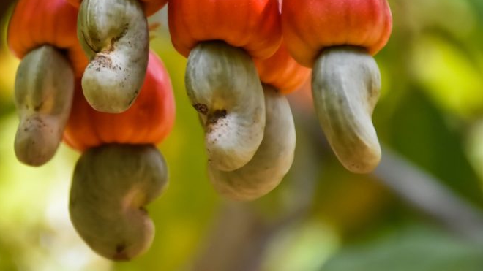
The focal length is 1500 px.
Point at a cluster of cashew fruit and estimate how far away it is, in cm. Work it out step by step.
Position in the image: (221, 49)
Endpoints: (17, 73), (383, 46)
Apparent size = √((383 - 17)² + (73 - 46)²) = 367 px
True size ≈ 9.9 cm
Distance = focal length × true size / apparent size = 1500 × 9.9 / 367 = 40.5 cm
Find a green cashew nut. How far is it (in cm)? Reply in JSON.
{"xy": [113, 47], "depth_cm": 39.5}
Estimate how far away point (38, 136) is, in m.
0.420
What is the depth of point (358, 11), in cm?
40.0
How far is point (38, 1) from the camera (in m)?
0.441
